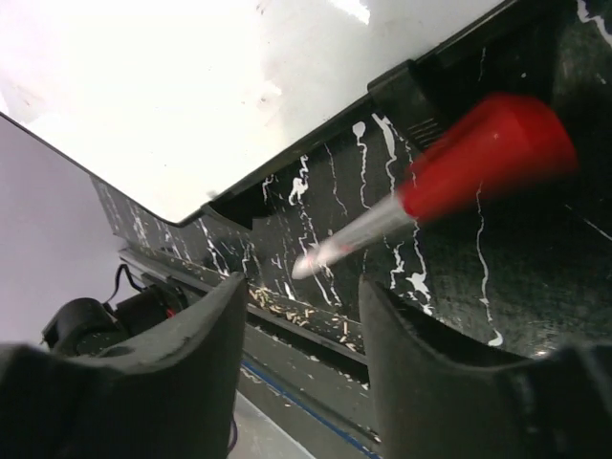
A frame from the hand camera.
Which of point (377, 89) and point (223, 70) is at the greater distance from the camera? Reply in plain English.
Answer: Between point (223, 70) and point (377, 89), the one that lies farther from the camera is point (223, 70).
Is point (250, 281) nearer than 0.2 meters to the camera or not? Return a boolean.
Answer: false
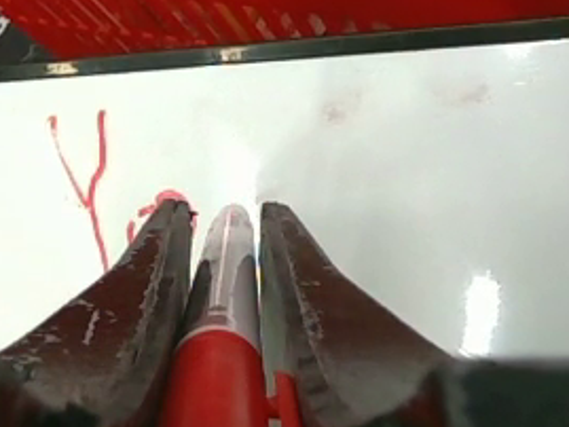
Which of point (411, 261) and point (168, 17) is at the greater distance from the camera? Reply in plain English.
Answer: Between point (168, 17) and point (411, 261), the one that lies farther from the camera is point (168, 17).
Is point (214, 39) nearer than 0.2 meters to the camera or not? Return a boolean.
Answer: false
